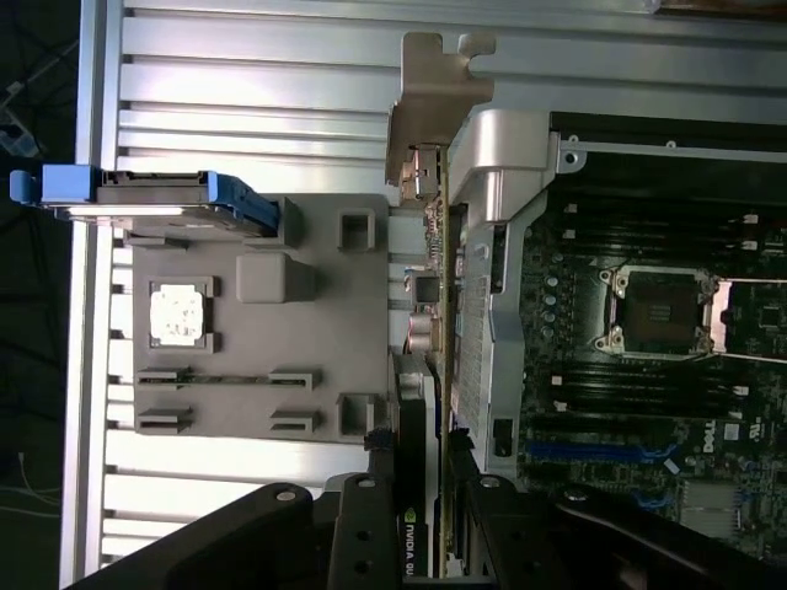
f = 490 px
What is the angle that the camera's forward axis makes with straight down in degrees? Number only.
4

